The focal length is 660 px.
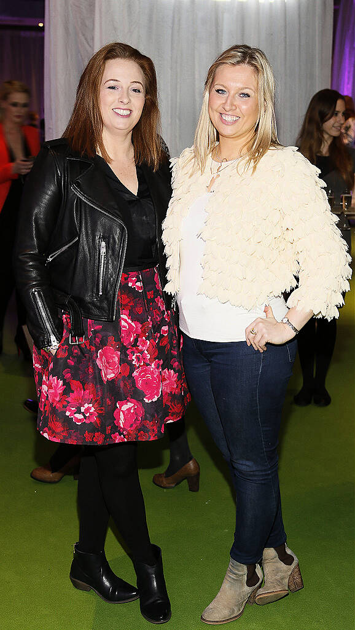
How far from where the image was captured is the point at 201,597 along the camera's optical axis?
2213mm

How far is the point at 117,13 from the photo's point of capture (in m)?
3.59

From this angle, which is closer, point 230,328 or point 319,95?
point 230,328

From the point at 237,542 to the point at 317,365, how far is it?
2.10 metres

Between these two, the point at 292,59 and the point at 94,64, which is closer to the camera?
the point at 94,64

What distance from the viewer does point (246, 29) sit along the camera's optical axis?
12.7ft

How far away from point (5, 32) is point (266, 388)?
46.3 feet

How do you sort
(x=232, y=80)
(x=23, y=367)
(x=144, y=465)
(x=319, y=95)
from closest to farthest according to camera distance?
1. (x=232, y=80)
2. (x=144, y=465)
3. (x=319, y=95)
4. (x=23, y=367)

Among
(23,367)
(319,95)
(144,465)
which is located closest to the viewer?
(144,465)

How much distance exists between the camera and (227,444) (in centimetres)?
203

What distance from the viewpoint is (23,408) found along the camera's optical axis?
395cm

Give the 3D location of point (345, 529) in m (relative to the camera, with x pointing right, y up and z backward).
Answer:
(0.68, -0.86, -2.65)

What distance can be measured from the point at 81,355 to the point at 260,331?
20.6 inches

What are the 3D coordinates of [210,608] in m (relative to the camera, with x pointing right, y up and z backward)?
(0.11, -0.94, -2.10)

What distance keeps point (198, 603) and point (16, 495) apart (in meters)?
1.08

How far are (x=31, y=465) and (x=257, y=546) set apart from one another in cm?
153

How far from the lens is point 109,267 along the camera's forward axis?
74.2 inches

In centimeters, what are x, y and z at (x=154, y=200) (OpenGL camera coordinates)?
(-7, 35, -201)

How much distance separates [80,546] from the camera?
7.14 feet

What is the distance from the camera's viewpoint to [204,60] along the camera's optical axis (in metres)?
3.81

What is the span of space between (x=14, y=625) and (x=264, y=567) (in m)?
0.82

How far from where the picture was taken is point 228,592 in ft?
6.86

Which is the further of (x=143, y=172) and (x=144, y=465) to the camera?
(x=144, y=465)
